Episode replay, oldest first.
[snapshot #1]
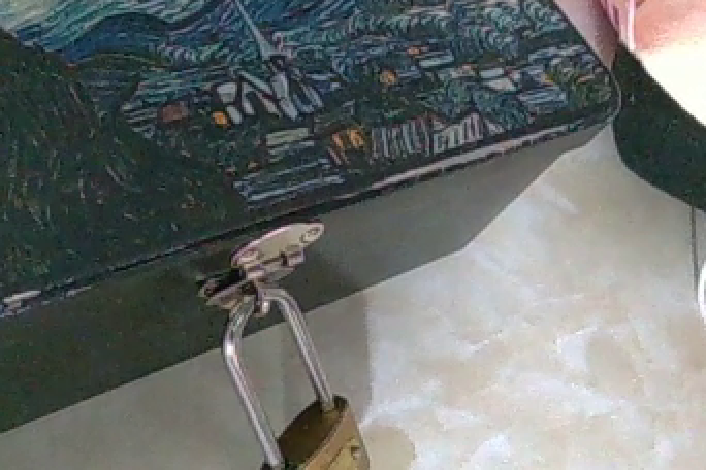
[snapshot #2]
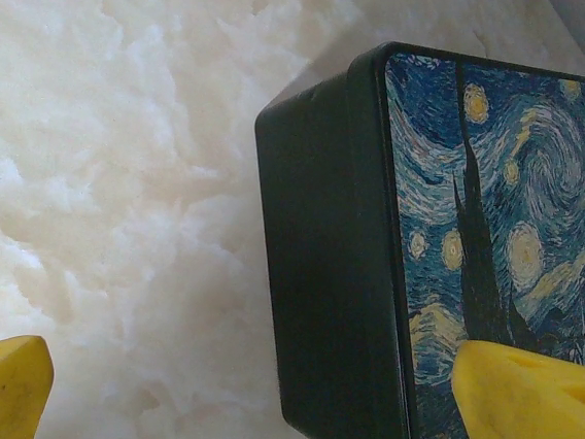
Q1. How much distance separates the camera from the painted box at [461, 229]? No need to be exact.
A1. 161 mm

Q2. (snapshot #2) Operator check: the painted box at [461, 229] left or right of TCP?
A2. right

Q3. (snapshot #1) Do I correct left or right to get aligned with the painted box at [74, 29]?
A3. left

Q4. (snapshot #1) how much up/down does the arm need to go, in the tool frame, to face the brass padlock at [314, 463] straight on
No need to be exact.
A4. down by 90 mm

